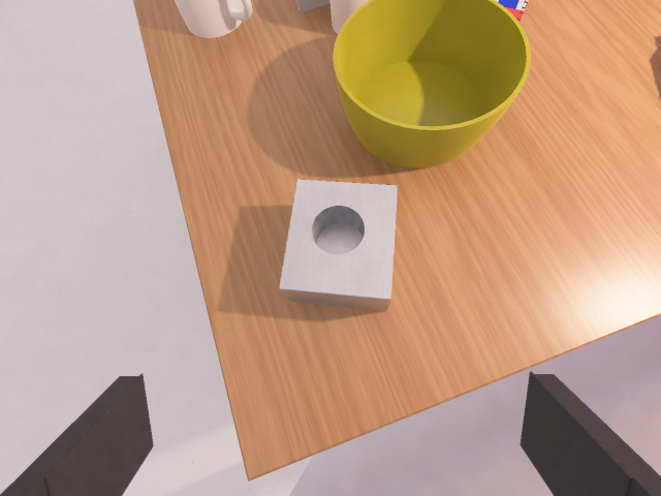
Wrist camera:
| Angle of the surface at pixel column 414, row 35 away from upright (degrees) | 12 |
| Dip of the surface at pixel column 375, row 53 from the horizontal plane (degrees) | 77 |
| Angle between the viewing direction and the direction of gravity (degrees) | 20 |
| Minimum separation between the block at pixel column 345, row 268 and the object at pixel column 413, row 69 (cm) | 4 |
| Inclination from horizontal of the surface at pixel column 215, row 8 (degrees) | 90 |
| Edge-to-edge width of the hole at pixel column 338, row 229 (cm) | 4 |
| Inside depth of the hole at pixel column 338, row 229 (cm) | 4 |
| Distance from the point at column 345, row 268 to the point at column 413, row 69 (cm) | 26 |
